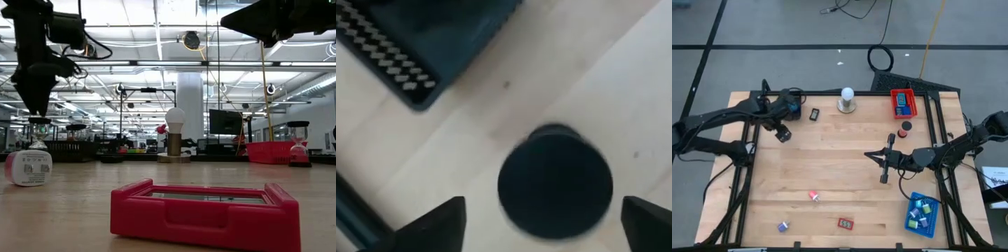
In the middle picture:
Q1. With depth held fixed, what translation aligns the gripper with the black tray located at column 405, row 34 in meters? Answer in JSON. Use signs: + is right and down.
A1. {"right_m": -0.089, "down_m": -0.065}

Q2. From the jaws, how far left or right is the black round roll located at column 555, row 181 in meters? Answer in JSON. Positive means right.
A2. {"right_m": 0.005}

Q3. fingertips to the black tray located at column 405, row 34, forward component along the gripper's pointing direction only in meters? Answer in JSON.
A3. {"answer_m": 0.126}

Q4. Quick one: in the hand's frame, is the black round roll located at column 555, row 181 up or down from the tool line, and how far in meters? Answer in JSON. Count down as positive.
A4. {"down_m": -0.010}

